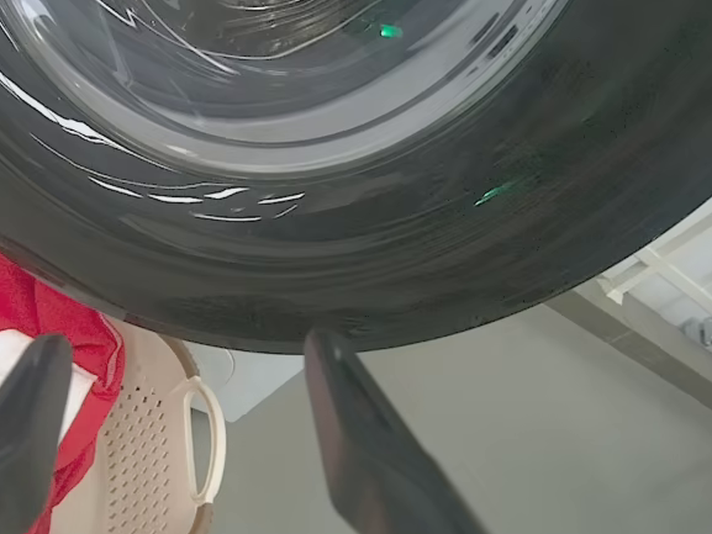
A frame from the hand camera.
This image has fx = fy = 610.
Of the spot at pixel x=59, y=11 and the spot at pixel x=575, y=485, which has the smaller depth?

I'd say the spot at pixel x=59, y=11.

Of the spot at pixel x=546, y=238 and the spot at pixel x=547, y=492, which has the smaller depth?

I'd say the spot at pixel x=546, y=238.

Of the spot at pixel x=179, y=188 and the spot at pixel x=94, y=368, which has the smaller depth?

I'd say the spot at pixel x=179, y=188.

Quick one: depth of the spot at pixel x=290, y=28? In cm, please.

37.3 centimetres.

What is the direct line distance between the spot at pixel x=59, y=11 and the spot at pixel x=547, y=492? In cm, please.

roughly 99.5 centimetres

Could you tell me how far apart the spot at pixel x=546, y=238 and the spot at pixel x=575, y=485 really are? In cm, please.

It's about 92.5 centimetres.

